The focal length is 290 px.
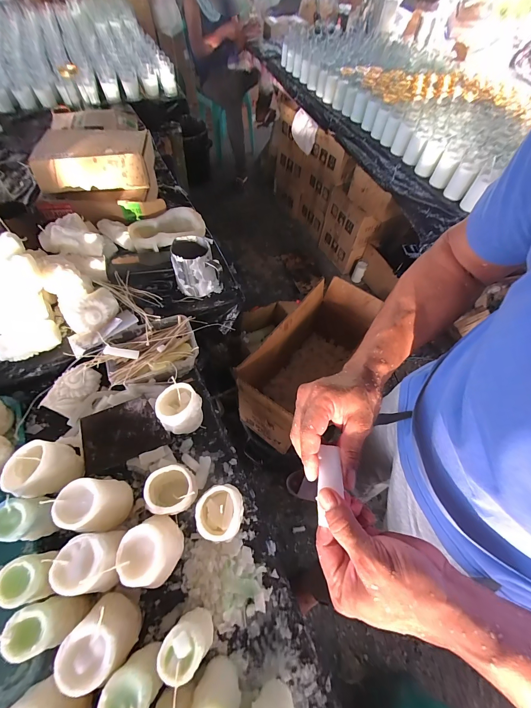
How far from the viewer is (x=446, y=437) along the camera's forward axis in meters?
0.282

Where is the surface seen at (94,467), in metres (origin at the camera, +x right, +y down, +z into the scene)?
(-0.296, 0.196, 0.498)

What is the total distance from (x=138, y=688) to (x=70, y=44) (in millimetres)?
1853

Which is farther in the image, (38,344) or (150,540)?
(38,344)

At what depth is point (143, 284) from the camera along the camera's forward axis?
2.183ft

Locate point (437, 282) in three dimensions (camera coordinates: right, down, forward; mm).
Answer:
(216, -90, 363)

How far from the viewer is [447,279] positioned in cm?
36.1

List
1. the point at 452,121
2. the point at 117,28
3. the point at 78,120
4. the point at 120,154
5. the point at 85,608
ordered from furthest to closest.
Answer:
the point at 117,28, the point at 452,121, the point at 78,120, the point at 120,154, the point at 85,608

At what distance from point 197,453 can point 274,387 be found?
16.70 inches

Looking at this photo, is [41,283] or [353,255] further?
[353,255]

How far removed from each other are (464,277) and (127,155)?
2.490 feet

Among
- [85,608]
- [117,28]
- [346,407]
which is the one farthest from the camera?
[117,28]

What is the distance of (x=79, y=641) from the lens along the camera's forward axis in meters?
0.329

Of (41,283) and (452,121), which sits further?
(452,121)

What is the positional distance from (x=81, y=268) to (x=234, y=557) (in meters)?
0.637

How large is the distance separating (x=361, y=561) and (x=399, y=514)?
11.02 inches

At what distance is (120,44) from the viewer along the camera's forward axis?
47.68 inches

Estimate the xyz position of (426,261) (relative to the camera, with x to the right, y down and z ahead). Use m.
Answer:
(0.213, -0.123, 0.381)

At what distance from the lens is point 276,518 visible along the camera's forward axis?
106.2cm

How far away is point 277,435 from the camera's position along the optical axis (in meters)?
0.780

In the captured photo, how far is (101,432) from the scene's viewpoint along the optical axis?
0.503 metres

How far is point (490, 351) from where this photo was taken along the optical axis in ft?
0.802

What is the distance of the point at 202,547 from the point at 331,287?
0.742 metres
